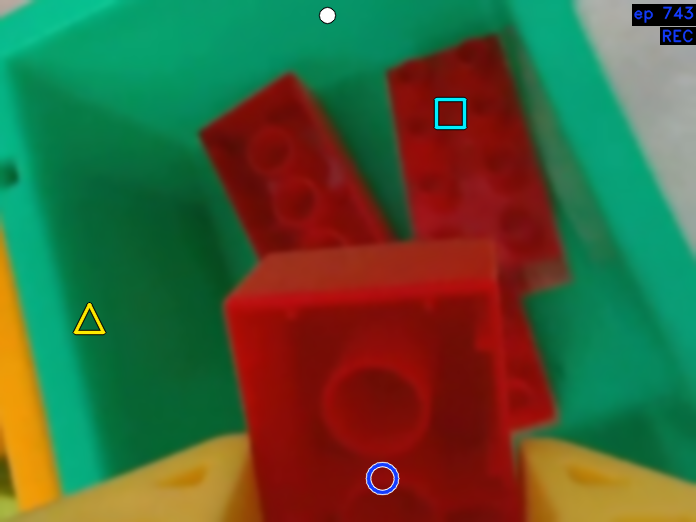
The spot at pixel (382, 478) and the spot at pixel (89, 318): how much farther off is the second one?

The spot at pixel (89, 318) is farther by 2.4 inches.

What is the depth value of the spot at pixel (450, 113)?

Maybe 6.9 inches.

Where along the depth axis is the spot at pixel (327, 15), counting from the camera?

Roughly 6.9 inches.

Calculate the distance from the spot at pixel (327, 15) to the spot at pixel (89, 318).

Roughly 3.5 inches.

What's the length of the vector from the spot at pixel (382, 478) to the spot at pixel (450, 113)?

Best guess: 4.3 inches.

